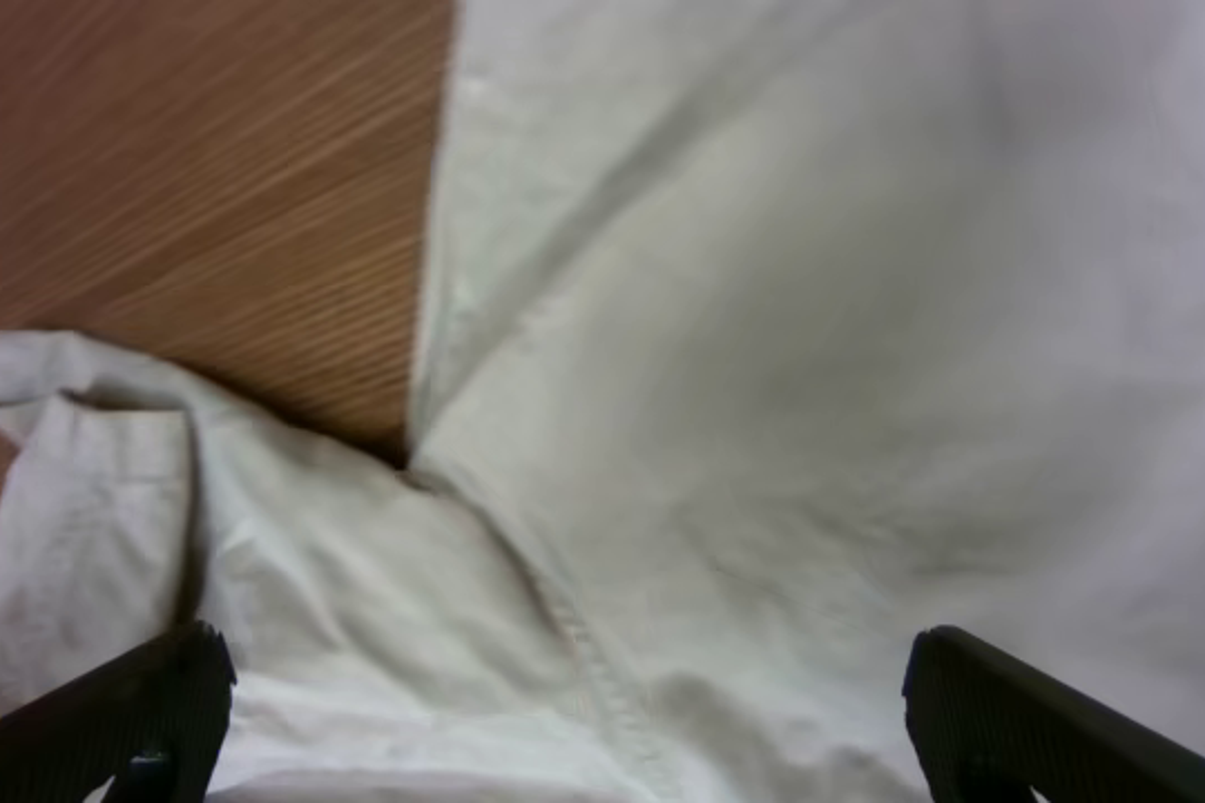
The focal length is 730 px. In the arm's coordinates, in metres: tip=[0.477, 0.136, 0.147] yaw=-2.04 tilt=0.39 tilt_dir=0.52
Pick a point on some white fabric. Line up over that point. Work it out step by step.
White fabric: at (849, 398)
Spot straight below the gripper: (722, 414)
Gap right in the image ~ 0.038 m
Gap up in the image ~ 0.008 m
Image right, in the arm's axes = (cos(yaw), sin(yaw)) = (cos(-2.04), sin(-2.04)) = (-0.452, -0.892)
Image up, in the arm's axes = (-sin(yaw), cos(yaw)) = (0.892, -0.452)
Move = gap right * image right + gap up * image up = 0.038 * (-0.452, -0.892) + 0.008 * (0.892, -0.452) = (-0.010, -0.038) m
Target = tip + move = (0.477, 0.136) + (-0.010, -0.038) = (0.467, 0.098) m
Distance to move = sqrt((-0.010)**2 + (-0.038)**2) = 0.039 m
Lined up before moving (within 0.02 m)? 0.039 >= 0.02, so no
